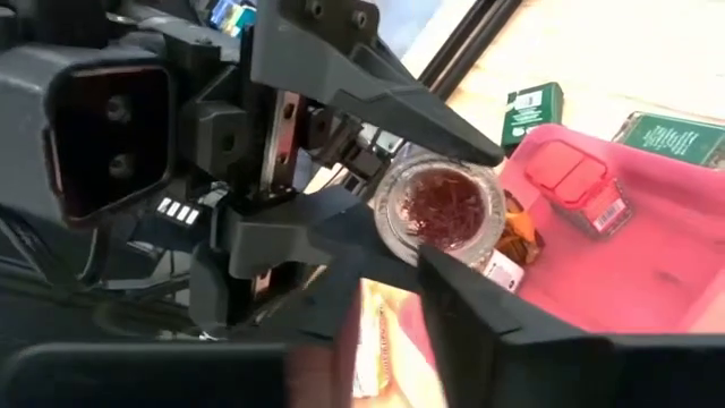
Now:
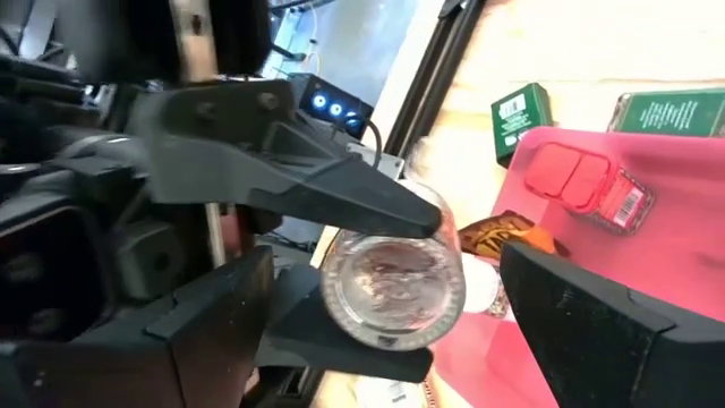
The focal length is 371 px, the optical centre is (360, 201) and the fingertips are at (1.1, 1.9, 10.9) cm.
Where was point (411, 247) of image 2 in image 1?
[462, 178]
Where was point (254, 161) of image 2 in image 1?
[350, 65]
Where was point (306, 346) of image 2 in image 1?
[343, 248]
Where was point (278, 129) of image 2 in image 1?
[359, 50]
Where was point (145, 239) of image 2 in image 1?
[225, 115]
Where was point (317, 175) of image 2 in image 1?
[399, 93]
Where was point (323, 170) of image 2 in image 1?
[403, 91]
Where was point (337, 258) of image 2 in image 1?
[388, 180]
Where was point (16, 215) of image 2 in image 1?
[119, 58]
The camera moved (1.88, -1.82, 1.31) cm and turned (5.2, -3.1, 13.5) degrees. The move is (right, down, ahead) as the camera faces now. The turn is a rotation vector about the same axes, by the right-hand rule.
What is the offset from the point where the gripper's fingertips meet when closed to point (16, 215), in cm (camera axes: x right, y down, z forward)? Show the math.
Same point in image 1: (119, 58)
Lens distortion: small
Without the rotation = (119, 58) rotated by (-5.2, 3.1, -13.5) degrees = (130, 153)
Shift in x = 130 - 16 = 114 px
Pixels from centre = 130 - 360 = -230 px
Depth = (focal length * move right - pixels from centre * move ahead) / shift = (371 * 1.88 - (-230) * 1.31) / 114 = (697.48 - (-301.3)) / 114 = 998.78 / 114 = 8.8 cm
Right of the camera = (x - centre x) * depth / focal length = (16 - 360) * 8.8 / 371 = -8.2 cm
Down from the camera = (y - centre y) * depth / focal length = (215 - 201) * 8.8 / 371 = 0.3 cm
From the fingertips = (right, down, depth) - fingertips = (-8.2, 0.3, 8.8) - (1.1, 1.9, 10.9) = (-9.3, -1.6, -2.1) cm
Between the fingers? no
